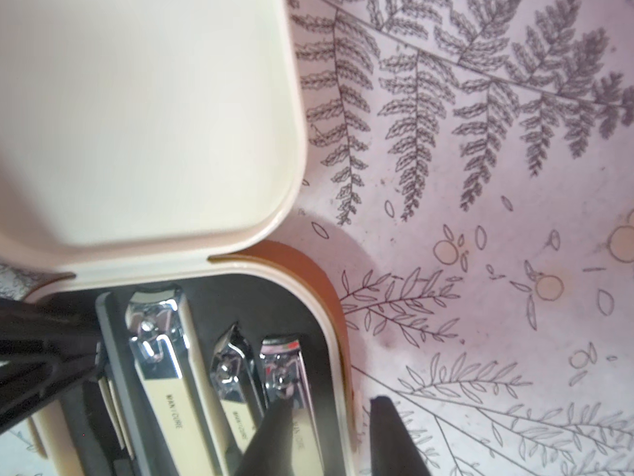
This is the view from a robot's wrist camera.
The depth of point <103, 142> is 85 mm.
The estimated depth of point <163, 361> from the camera is 95 mm.
Point <488, 429> lies at roughly 117 mm from the camera.
Going straight from point <333, 19> to point <476, 131> covers 50 mm.
The distance from the camera to point <476, 131> is 94 mm.
The camera's distance to point <333, 19> comes out to 91 mm.
The image puts point <509, 259> at a depth of 101 mm.
The direct distance between point <230, 322> and point <509, 259> works out to 87 mm.
